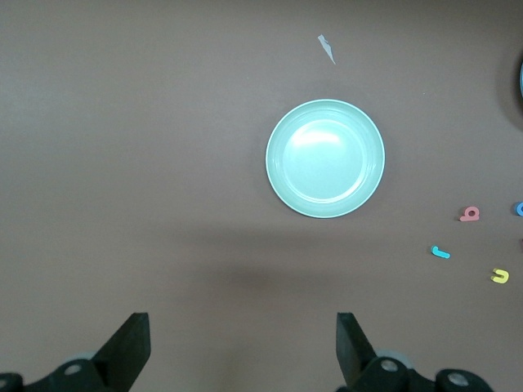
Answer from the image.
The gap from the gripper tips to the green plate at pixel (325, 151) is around 421 millimeters.
